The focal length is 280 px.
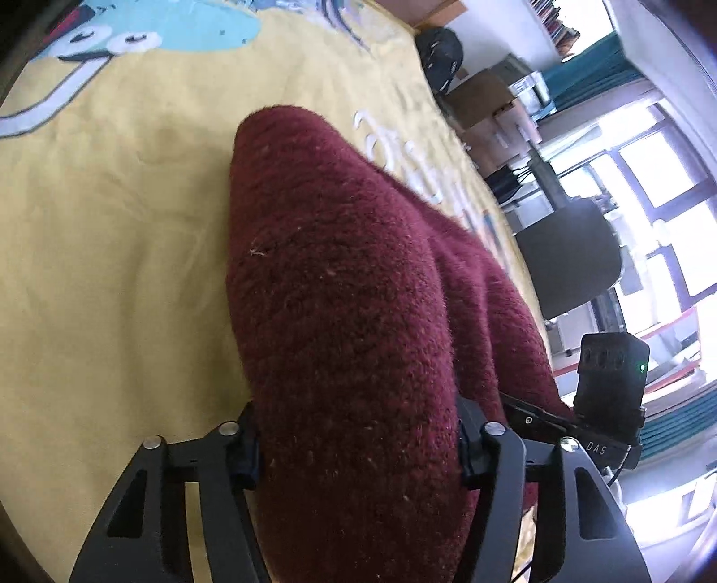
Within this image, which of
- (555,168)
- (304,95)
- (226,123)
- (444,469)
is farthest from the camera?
(555,168)

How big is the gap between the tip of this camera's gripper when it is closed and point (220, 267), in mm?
90

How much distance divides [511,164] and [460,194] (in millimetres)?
1558

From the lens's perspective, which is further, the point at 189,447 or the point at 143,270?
the point at 143,270

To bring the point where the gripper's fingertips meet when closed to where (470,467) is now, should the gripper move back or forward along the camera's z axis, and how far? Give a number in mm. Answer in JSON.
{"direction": "back", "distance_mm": 64}

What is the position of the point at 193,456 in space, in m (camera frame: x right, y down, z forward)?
(-0.053, 0.049, 0.065)

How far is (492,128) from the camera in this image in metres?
1.28

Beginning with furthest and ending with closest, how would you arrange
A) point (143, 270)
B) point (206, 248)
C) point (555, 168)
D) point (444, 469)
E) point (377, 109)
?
point (555, 168) → point (377, 109) → point (206, 248) → point (143, 270) → point (444, 469)

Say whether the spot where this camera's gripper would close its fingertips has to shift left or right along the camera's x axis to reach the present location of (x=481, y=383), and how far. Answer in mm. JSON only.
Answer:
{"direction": "right", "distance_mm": 65}

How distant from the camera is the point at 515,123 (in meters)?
1.20

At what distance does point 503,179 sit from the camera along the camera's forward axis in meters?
1.42

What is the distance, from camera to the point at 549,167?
1.16 meters

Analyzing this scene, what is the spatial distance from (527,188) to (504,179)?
10.57 inches

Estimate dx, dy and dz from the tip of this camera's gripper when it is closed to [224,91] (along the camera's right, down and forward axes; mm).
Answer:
(-121, -222, 39)

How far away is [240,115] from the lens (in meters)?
0.17

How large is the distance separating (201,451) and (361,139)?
0.32m

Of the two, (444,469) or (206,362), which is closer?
(444,469)

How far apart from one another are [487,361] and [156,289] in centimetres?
17.6

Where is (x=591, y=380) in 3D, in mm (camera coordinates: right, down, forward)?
(197, 67, 165)

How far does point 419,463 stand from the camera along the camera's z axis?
0.216 ft

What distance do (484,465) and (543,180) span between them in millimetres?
1641

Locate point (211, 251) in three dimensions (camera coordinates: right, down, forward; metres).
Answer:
(-0.079, -0.026, 0.129)

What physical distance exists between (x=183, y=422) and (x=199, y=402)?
13mm

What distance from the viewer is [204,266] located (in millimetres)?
124

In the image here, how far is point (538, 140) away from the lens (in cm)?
131.0

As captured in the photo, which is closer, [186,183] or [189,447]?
[189,447]

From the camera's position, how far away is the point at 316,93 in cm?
26.0
